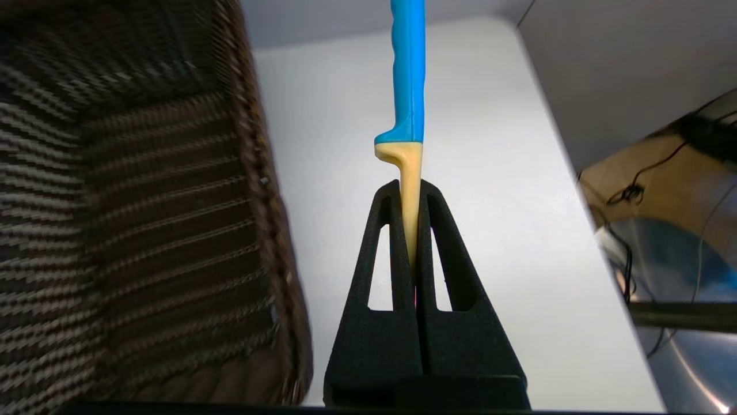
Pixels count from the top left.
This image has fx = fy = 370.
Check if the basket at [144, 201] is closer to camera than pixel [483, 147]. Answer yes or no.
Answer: yes
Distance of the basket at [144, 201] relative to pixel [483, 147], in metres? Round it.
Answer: 0.30 m
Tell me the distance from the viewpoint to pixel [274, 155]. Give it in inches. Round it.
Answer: 13 in
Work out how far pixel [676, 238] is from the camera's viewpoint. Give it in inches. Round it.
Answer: 40 in
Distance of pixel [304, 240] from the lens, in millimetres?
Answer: 316 mm
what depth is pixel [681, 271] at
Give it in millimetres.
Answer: 985 mm
